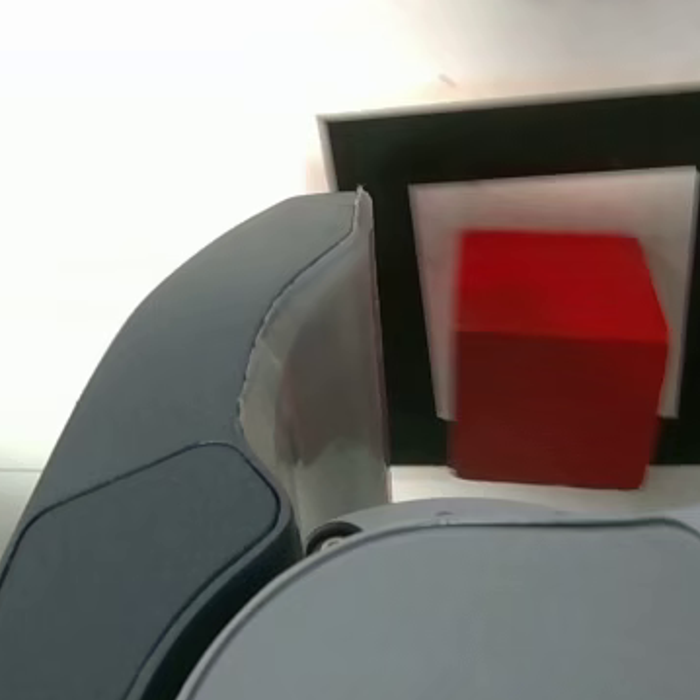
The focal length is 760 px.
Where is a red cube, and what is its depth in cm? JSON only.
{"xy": [560, 328], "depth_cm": 14.2}
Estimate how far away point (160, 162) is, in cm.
17.8
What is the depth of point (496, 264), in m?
0.163
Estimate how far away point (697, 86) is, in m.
0.151
